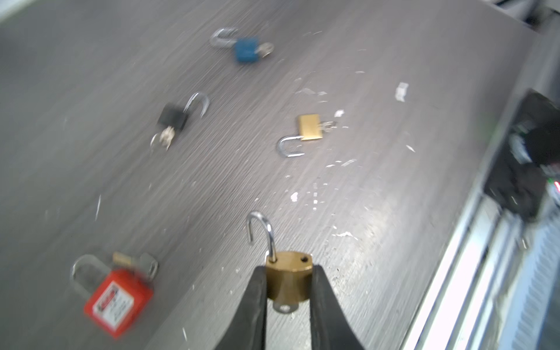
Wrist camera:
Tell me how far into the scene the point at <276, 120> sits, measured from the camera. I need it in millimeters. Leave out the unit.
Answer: 286
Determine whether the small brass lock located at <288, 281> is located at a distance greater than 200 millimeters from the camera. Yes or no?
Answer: no
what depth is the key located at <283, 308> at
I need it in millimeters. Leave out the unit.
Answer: 90
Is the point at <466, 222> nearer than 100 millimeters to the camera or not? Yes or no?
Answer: no
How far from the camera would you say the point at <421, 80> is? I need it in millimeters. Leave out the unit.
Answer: 323
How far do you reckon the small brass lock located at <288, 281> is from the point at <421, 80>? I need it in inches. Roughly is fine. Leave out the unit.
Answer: 15
